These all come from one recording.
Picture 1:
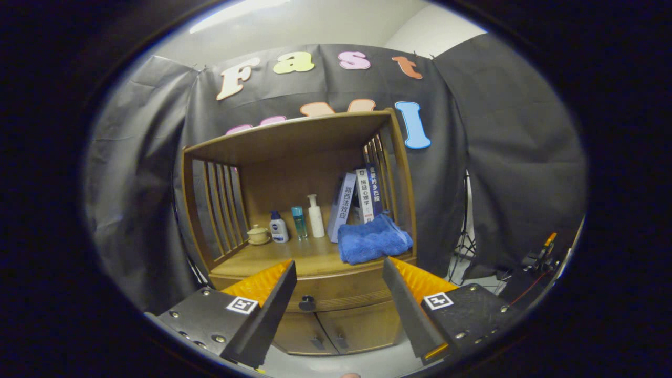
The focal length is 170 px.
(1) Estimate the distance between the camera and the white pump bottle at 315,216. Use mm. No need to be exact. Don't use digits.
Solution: Six hundred eighteen millimetres
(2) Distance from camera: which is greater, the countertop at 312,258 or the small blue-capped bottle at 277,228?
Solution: The small blue-capped bottle
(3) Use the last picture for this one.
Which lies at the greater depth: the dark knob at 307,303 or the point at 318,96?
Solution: The point at 318,96
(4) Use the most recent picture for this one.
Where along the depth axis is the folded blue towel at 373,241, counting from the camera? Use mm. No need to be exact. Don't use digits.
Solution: Three hundred sixty-six millimetres
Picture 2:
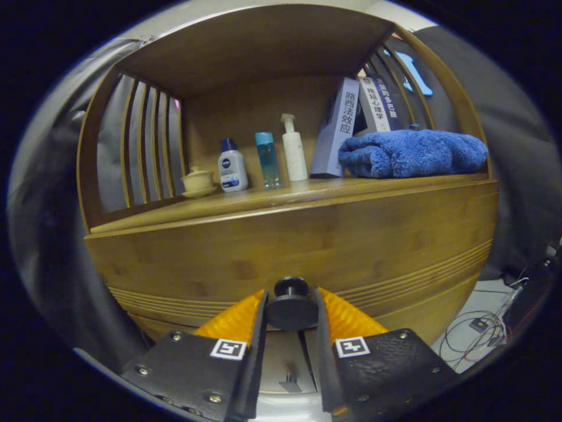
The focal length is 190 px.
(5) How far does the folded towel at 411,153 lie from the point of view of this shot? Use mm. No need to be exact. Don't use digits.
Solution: One hundred thirty-seven millimetres
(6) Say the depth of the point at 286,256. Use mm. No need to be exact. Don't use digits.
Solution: One hundred forty millimetres
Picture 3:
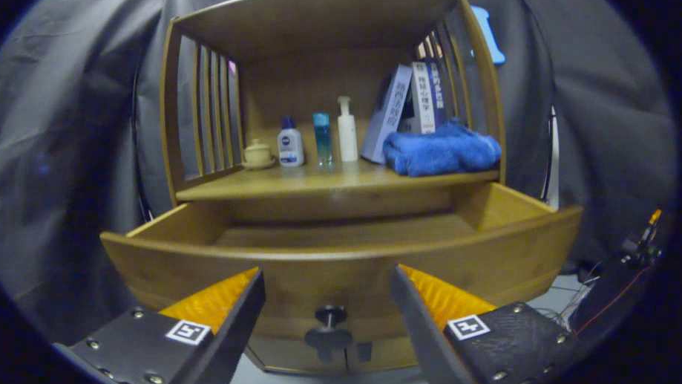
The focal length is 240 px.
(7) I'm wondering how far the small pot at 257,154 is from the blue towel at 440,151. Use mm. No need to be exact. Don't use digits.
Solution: Four hundred twenty-five millimetres
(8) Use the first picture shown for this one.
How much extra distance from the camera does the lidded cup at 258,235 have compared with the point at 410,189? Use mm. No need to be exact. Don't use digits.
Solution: Two hundred fifteen millimetres
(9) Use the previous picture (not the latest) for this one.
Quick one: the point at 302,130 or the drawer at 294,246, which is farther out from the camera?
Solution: The point at 302,130
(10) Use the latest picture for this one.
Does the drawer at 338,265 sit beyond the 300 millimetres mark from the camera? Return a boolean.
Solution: False
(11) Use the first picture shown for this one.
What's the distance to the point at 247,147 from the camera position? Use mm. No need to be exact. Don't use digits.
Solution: Four hundred twenty-nine millimetres
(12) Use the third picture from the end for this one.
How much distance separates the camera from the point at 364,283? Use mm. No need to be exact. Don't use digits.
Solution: Three hundred thirty-nine millimetres
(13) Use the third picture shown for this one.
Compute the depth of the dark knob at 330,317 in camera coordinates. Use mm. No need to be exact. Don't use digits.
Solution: One hundred seventy-seven millimetres
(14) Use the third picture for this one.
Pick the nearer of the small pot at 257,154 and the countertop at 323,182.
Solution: The countertop
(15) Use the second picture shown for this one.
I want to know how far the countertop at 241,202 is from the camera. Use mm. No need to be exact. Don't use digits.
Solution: One hundred fifty millimetres
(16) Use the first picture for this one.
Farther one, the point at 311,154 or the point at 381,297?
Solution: The point at 311,154
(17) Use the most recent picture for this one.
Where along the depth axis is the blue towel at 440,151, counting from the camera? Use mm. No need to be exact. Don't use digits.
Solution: Three hundred seventeen millimetres
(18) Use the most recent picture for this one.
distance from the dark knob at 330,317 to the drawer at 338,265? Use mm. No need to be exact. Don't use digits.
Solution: Fifty-nine millimetres
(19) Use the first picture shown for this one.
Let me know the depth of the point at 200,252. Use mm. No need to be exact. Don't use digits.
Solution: Three hundred nine millimetres
